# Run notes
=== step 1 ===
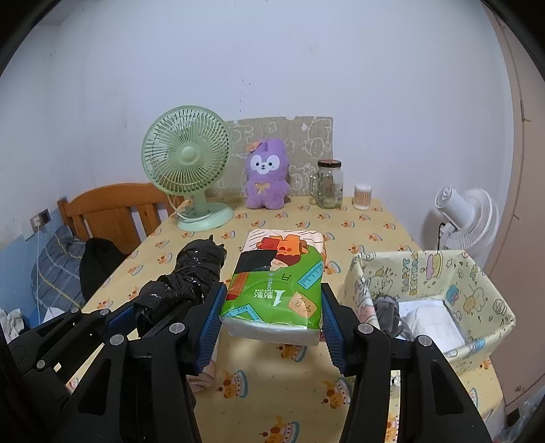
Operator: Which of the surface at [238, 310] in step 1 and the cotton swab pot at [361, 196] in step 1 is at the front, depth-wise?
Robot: The surface at [238, 310] in step 1
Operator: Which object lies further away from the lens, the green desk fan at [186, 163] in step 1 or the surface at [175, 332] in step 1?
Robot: The green desk fan at [186, 163] in step 1
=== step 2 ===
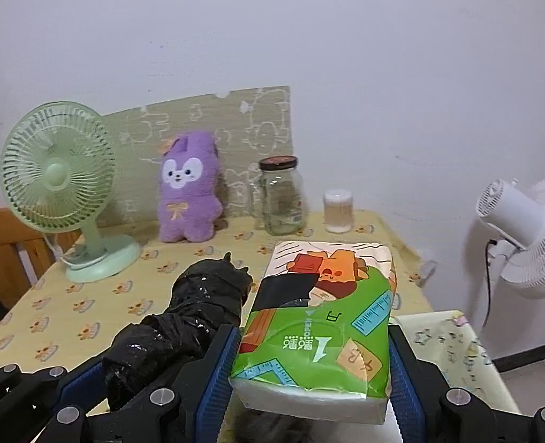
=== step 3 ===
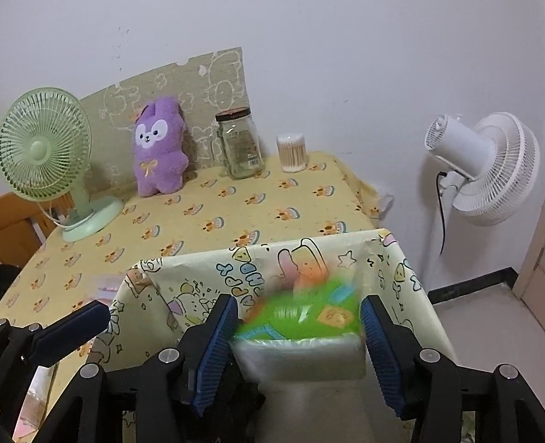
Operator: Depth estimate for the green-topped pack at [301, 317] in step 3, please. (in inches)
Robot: Around 4 inches
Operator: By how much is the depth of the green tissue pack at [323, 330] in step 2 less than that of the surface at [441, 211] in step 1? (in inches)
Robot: 18 inches
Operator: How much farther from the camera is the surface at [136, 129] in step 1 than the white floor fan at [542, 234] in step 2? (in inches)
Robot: 5 inches
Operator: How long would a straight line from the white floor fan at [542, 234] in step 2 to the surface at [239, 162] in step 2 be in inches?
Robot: Around 27 inches
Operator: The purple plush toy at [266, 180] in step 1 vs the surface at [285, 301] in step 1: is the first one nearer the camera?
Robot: No
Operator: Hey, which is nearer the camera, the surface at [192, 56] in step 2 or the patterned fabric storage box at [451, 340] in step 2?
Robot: The patterned fabric storage box at [451, 340] in step 2
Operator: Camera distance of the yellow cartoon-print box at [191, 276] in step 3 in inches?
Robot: Around 8 inches
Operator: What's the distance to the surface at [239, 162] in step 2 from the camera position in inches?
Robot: Around 28 inches
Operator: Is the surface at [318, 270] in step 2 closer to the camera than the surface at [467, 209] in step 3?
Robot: Yes
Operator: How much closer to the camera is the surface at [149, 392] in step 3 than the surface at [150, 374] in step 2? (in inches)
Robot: 2 inches
